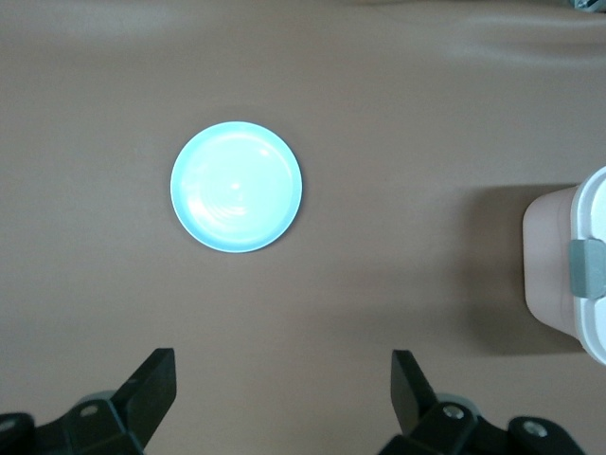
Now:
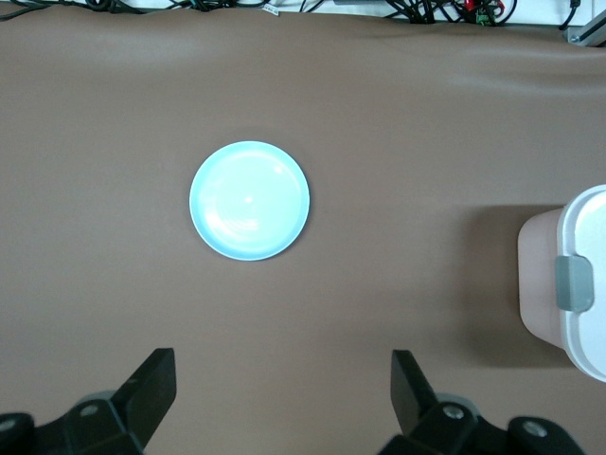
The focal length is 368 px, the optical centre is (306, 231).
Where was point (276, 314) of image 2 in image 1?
[270, 308]
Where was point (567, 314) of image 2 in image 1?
[582, 301]
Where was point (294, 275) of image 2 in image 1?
[288, 266]
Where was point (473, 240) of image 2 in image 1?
[476, 223]
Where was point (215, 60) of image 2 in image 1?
[193, 31]
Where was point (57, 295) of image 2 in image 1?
[28, 296]
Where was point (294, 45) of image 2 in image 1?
[280, 14]
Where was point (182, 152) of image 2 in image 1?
[160, 135]
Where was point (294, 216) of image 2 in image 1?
[285, 203]
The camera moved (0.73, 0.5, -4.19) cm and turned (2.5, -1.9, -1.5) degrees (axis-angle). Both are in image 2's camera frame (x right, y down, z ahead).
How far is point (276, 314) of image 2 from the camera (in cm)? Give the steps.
Match in image 1: (270, 308)
Lens distortion: small
Corrected for the turn = (270, 308) rotated by (-2.5, 1.9, 1.5) degrees = (280, 324)
Disparity in y = 324 - 314 = 10 px
Pixels from centre = 324 - 231 = 93 px
Depth = (focal length * move down - pixels from centre * move ahead) / disparity = (368 * 0.5 - 93 * (-4.19)) / 10 = (184 - (-389.67)) / 10 = 573.67 / 10 = 57.4 cm
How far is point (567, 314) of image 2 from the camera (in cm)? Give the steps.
Match in image 1: (582, 301)
Lens distortion: small
Corrected for the turn = (582, 301) rotated by (-2.5, 1.9, 1.5) degrees = (602, 328)
Disparity in x = 602 - 567 = 35 px
Pixels from centre = 602 - 306 = 296 px
Depth = (focal length * move right - pixels from centre * move ahead) / disparity = (368 * 0.73 - 296 * (-4.19)) / 35 = (268.64 - (-1240.24)) / 35 = 1508.88 / 35 = 43.1 cm
